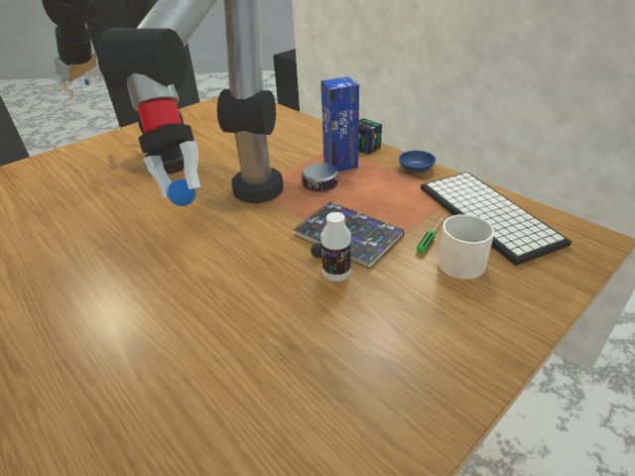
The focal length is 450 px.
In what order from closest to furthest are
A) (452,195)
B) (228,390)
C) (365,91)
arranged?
(228,390)
(452,195)
(365,91)

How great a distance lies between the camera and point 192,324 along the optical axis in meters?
0.73

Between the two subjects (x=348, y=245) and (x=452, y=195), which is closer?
(x=348, y=245)

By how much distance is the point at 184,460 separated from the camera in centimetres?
54.9

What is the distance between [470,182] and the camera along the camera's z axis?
1007 mm

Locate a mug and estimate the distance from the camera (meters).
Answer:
[463,253], 0.751 meters

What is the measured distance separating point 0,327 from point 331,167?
2.345 feet

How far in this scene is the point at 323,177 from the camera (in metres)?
1.02

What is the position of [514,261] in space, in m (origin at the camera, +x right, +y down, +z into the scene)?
(0.353, 0.042, 0.802)

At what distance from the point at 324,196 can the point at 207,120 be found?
23.59 inches

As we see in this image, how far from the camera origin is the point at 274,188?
100.3 cm

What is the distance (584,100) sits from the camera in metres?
1.07

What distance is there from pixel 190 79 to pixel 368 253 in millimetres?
1827

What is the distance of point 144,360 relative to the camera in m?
0.67

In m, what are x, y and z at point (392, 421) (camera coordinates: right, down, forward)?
(0.097, 0.237, 0.577)

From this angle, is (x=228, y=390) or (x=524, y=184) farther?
(x=524, y=184)

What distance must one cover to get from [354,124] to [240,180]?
0.30 m

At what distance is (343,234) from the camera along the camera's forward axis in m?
0.74

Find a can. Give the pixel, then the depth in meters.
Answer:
[319, 177], 1.021 meters

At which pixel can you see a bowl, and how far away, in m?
(417,161), 1.122 m

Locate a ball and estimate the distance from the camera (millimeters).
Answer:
(181, 192), 681 millimeters
